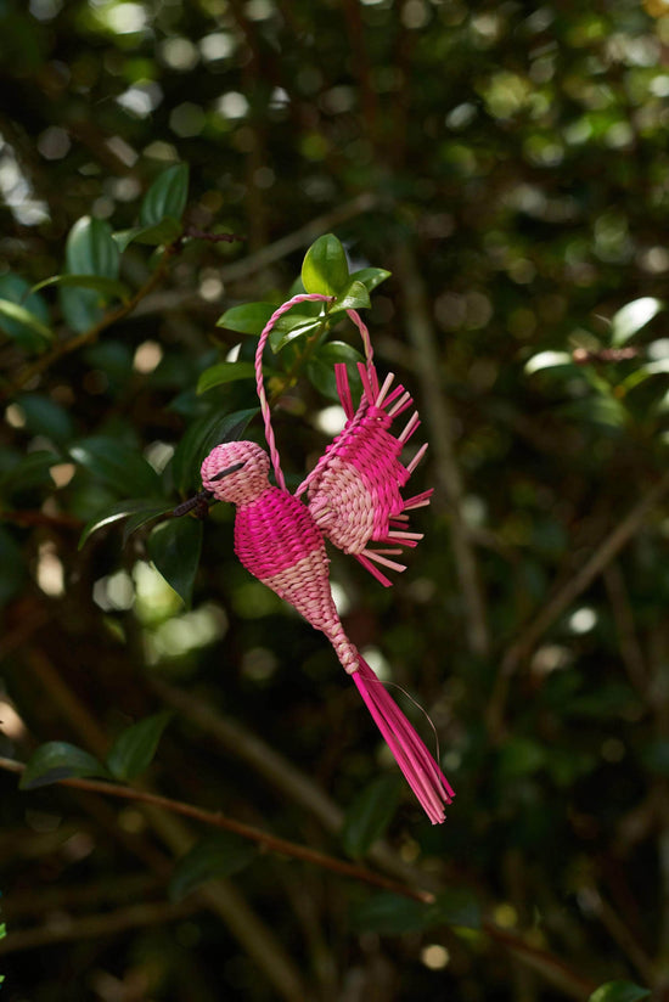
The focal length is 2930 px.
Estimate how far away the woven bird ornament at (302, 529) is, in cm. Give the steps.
Edge pixels: (255, 378), (452, 797)
Physical size: about 16.6 cm
Size in the image = sqrt((452 - 255)^2 + (797 - 378)^2) = 463 px
Distance from the camera = focal length * physical size / size in the image = 2930 * 16.6 / 463 = 105.0 cm
